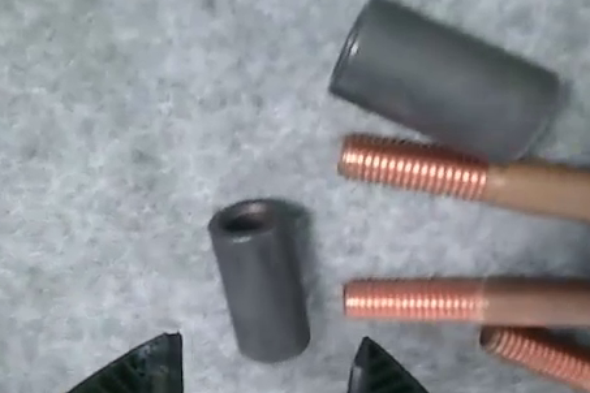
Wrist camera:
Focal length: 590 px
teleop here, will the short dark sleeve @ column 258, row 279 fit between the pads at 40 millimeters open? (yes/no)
yes
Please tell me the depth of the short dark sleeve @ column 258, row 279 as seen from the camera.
Maybe 13.3 centimeters.
